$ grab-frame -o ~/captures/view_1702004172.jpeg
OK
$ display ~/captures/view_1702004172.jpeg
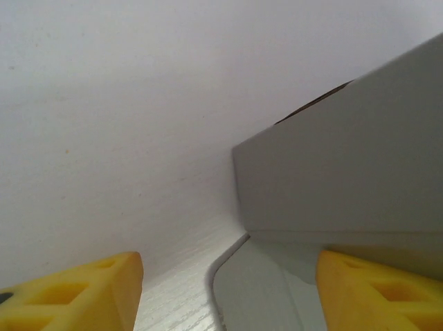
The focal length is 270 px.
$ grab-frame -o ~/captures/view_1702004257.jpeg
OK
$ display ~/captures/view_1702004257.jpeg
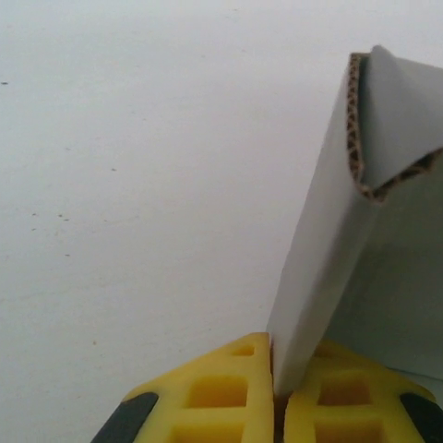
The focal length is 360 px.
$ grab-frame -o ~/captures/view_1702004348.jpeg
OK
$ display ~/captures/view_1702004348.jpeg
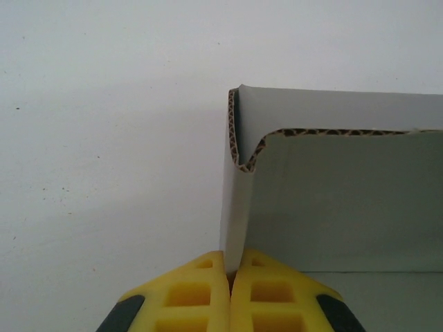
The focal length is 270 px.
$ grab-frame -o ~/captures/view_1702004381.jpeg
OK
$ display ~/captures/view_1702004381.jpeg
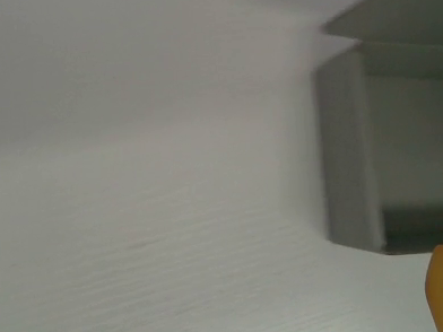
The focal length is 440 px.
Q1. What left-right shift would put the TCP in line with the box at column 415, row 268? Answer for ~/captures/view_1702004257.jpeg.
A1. Right: 0.047 m

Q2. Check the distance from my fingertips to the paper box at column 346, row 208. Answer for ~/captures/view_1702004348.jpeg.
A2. Approximately 0.054 m

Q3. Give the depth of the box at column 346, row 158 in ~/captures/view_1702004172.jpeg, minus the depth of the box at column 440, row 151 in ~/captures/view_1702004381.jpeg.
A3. -0.211 m

